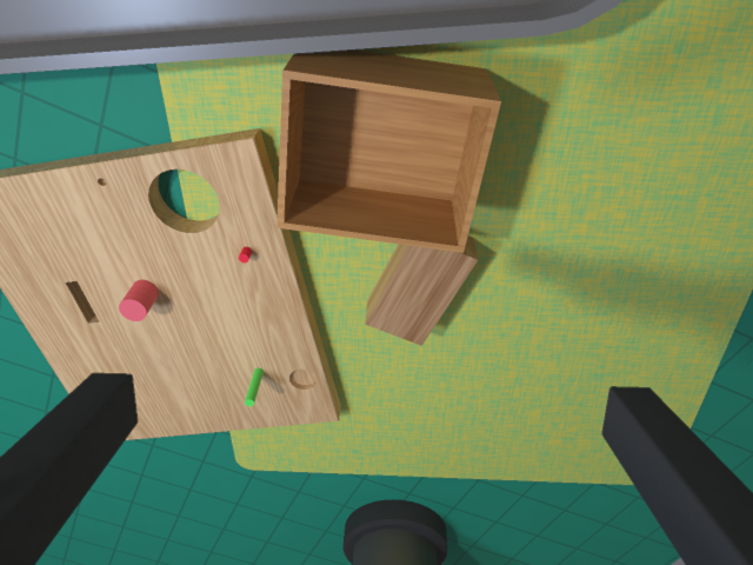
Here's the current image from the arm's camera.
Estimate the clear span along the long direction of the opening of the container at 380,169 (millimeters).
around 86 mm
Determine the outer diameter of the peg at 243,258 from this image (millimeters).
around 6 mm
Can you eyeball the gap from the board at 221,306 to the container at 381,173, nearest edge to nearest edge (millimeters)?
around 11 mm
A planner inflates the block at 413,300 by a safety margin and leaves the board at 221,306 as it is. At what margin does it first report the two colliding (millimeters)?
around 37 mm
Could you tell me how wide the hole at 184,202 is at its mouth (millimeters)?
around 39 mm
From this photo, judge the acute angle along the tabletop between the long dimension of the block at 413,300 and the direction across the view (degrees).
around 66 deg
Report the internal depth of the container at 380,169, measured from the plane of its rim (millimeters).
around 50 mm
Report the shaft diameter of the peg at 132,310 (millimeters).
around 16 mm
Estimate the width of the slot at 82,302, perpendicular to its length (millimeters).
around 8 mm
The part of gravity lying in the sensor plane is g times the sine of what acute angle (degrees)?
around 34 deg
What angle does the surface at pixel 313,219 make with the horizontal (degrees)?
around 90 deg
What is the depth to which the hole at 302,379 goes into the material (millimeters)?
around 4 mm
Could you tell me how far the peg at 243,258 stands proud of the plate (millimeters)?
around 9 mm
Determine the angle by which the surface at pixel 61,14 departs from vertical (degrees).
around 90 deg
